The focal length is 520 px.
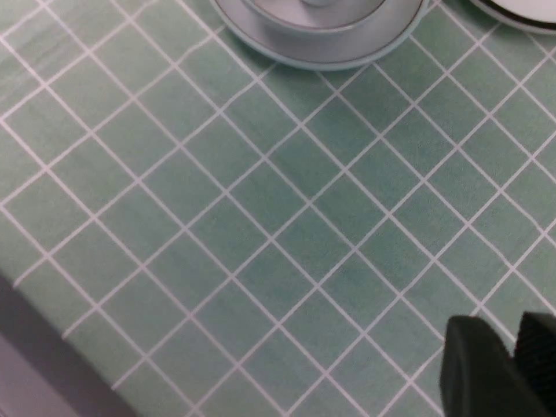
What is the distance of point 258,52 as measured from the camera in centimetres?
40.6

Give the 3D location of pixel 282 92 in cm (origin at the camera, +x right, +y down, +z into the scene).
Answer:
(0.3, -8.8, 40.2)

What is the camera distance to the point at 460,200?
398 mm

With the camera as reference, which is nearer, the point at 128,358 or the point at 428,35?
the point at 128,358

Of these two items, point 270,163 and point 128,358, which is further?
point 270,163

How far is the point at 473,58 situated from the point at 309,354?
0.882ft

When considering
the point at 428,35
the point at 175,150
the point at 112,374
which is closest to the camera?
the point at 112,374

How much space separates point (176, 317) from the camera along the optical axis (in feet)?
1.19

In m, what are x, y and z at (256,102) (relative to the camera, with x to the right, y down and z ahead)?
(-0.016, -0.080, 0.399)

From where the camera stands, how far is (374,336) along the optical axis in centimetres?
37.2

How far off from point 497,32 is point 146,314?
13.95 inches

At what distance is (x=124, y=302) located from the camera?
36.3 centimetres

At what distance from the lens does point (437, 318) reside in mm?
378

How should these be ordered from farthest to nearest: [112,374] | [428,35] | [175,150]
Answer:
[428,35] → [175,150] → [112,374]

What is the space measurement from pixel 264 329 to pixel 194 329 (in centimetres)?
4.8

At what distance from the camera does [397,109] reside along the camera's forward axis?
1.338 feet

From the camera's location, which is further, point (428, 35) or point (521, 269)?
point (428, 35)

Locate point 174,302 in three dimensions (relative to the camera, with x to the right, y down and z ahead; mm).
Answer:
(-71, 65, 366)

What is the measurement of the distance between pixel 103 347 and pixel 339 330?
16.0cm

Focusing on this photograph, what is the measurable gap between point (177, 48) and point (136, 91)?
0.148 ft

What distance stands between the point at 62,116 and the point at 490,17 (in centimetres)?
34.4

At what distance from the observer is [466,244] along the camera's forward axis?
0.39 m

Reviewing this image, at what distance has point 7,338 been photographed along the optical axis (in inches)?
23.34
